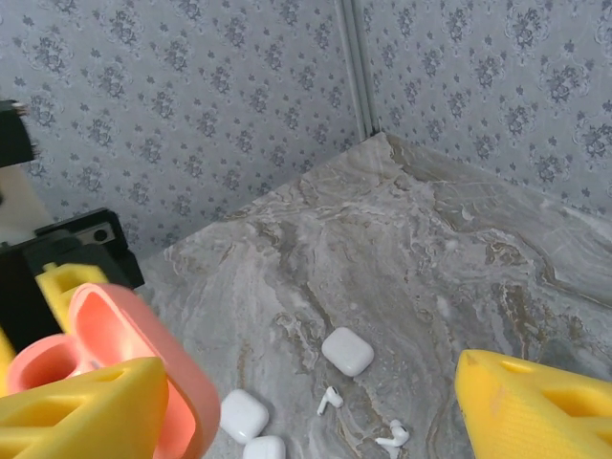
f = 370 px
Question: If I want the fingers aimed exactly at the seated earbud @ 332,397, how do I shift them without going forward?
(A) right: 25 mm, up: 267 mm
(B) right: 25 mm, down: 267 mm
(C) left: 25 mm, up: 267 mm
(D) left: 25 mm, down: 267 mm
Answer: B

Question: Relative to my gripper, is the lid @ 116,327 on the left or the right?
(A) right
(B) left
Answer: B

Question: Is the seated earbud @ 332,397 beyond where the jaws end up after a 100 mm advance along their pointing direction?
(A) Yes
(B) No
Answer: A

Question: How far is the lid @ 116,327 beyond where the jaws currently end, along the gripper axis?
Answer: 16 mm.

